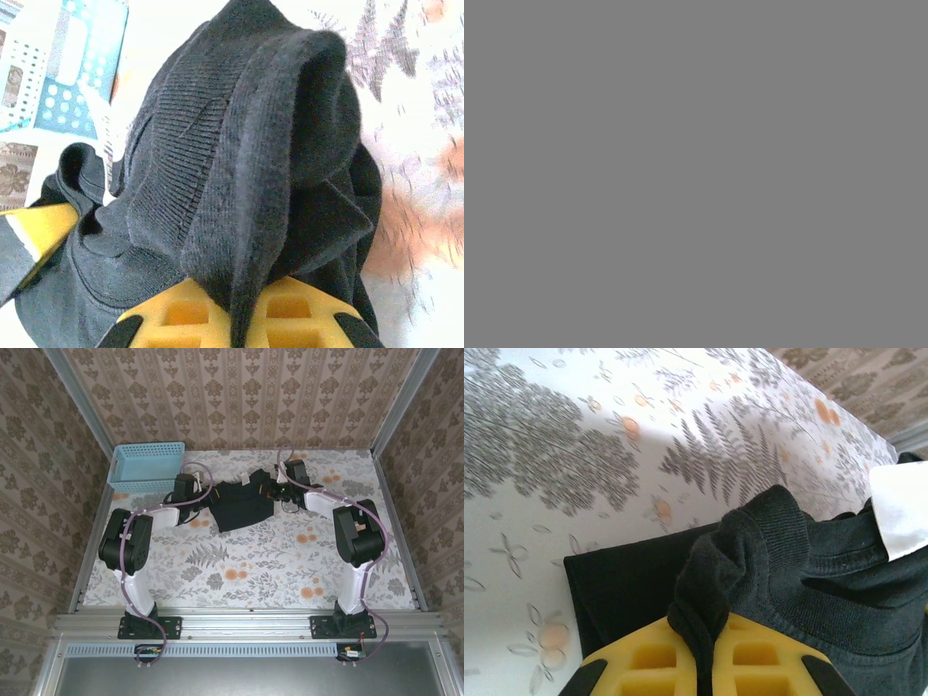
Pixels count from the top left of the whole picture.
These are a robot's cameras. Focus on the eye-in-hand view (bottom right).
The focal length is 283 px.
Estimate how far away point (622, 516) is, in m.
0.17
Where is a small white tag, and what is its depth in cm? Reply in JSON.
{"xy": [899, 511], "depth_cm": 14.4}
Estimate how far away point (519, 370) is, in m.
0.15
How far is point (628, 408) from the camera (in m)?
0.19
